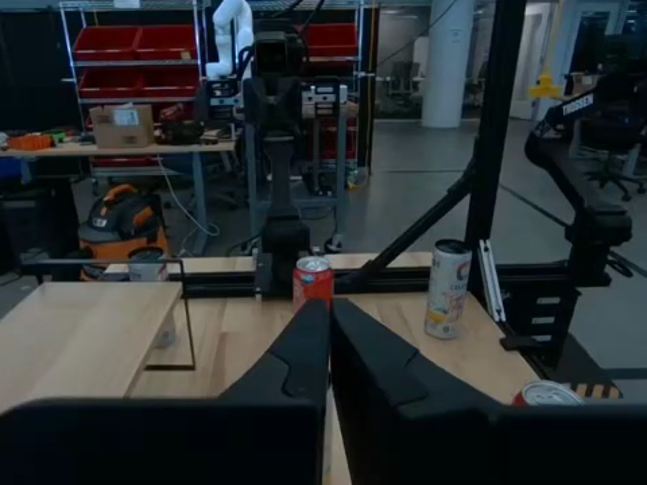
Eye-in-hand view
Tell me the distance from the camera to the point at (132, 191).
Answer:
Roughly 2.46 metres.
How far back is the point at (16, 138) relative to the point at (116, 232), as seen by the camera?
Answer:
Approximately 0.57 metres.
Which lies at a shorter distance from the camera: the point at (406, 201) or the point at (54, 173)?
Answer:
That's the point at (54, 173).
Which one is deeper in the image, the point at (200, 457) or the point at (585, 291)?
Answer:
The point at (585, 291) sits farther back.
